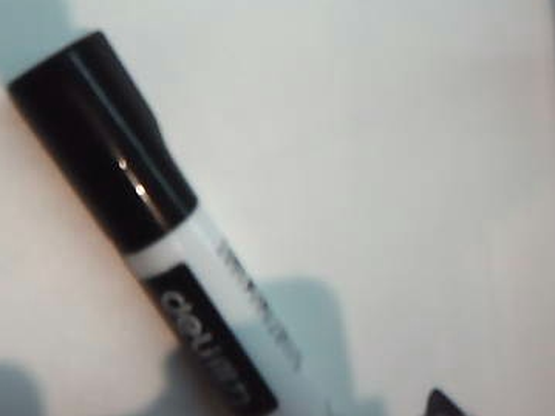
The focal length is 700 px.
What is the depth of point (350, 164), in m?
0.13
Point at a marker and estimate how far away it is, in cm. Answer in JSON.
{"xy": [163, 274], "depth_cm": 10.6}
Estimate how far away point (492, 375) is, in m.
0.14
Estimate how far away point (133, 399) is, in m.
0.12
